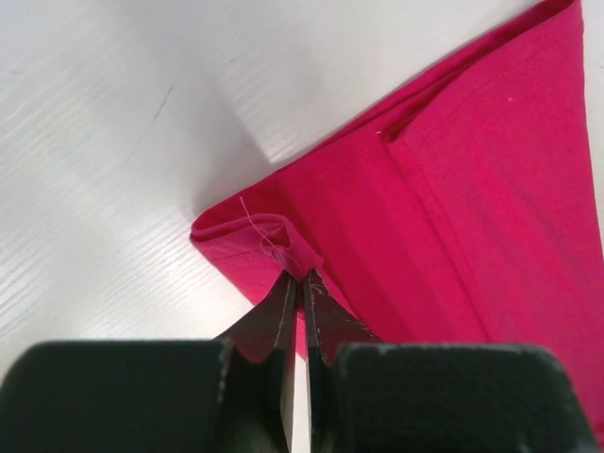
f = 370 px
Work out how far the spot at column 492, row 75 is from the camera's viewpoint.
Approximately 0.186 meters
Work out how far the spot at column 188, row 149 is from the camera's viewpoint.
Approximately 0.171 meters
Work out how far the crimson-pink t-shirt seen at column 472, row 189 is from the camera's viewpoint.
Approximately 0.215 meters
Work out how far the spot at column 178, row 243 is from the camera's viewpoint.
Approximately 0.191 meters
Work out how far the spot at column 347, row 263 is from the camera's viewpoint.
Approximately 0.217 meters
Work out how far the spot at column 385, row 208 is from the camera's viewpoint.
Approximately 0.208 meters
